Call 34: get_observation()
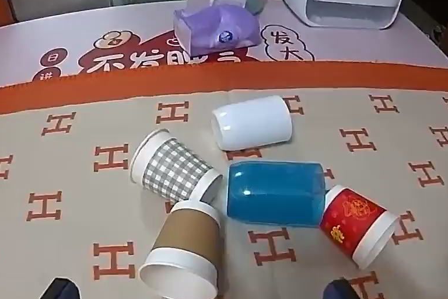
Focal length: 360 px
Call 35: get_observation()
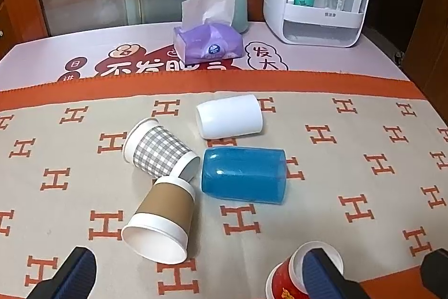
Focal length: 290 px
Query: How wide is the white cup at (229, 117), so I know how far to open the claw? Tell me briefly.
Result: Probably around 6.2 cm.
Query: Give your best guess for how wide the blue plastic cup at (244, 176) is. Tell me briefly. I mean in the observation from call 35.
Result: I'd say 6.8 cm.
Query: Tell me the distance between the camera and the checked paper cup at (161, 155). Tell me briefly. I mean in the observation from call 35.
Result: It's roughly 36.7 cm from the lens.
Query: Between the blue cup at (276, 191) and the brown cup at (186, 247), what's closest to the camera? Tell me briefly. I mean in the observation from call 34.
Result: The brown cup is closest.
